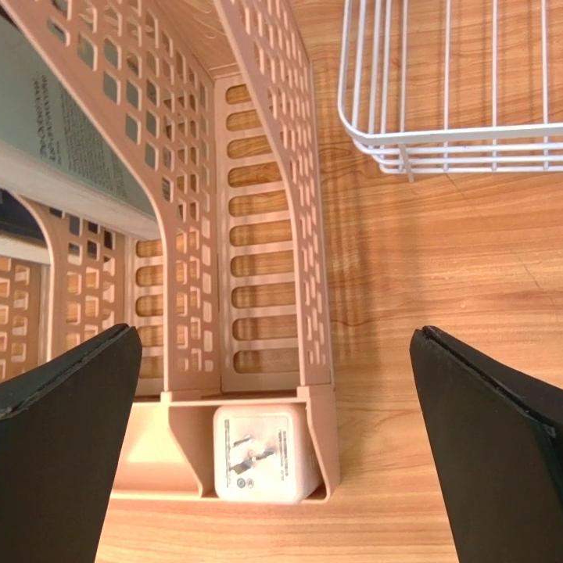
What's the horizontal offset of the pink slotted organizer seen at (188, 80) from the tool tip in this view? Left: 6.1 centimeters.
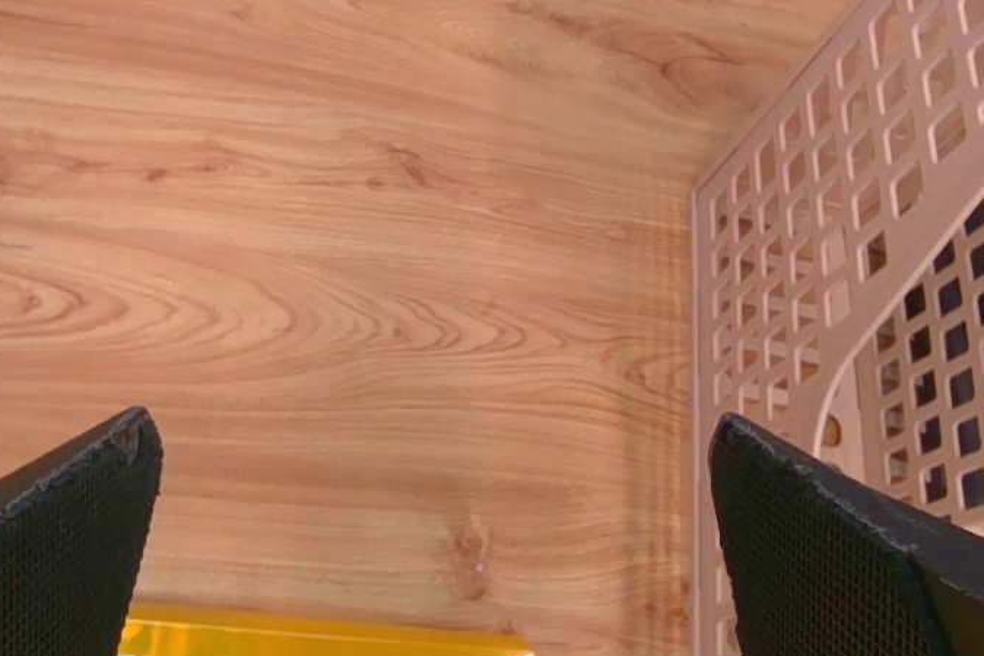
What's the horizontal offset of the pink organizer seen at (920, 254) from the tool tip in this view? Right: 13.7 centimeters.
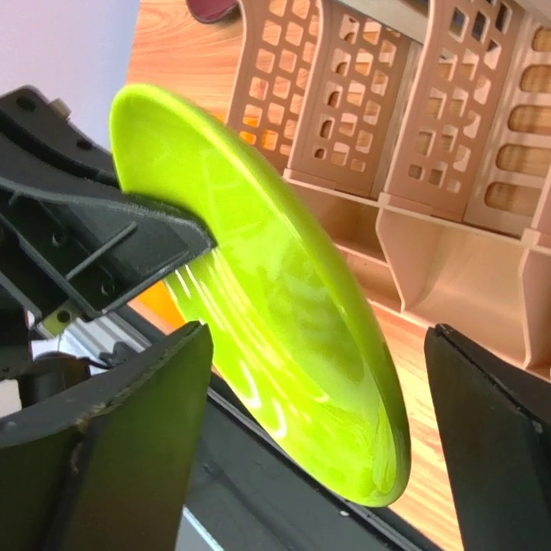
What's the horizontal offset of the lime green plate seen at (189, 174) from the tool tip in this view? Left: 4.2 centimeters.
